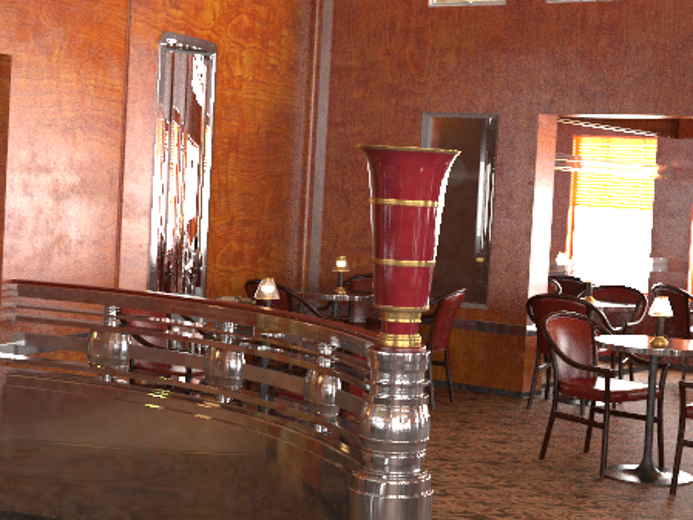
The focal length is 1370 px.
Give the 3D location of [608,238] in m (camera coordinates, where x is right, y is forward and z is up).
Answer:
(2.14, 11.06, 0.18)

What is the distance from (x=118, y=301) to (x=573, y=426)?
10.6 feet

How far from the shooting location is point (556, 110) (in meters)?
9.62

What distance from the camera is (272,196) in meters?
10.3

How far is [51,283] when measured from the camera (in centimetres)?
730

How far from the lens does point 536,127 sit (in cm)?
973

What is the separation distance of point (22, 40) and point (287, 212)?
11.7ft

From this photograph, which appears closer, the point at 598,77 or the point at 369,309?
the point at 598,77

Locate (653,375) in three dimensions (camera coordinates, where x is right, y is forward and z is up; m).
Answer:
(1.64, 7.25, -0.62)

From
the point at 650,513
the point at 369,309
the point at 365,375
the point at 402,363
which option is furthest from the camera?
the point at 369,309

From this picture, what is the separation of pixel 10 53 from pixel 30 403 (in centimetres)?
184

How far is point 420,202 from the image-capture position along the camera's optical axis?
5.10 meters

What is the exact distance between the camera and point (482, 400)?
31.7 feet

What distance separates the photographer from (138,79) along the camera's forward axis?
8320 millimetres

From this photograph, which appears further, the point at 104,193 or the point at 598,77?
the point at 598,77

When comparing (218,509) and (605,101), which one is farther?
(605,101)

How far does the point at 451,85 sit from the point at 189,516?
14.8 feet

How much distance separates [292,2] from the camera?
10.3 metres

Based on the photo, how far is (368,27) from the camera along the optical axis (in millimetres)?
10527

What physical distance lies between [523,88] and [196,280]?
2721 mm

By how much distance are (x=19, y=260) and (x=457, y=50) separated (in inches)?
159

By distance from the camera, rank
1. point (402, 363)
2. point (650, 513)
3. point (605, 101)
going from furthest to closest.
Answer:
point (605, 101), point (650, 513), point (402, 363)

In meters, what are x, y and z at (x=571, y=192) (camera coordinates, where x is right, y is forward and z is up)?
(1.74, 10.49, 0.52)
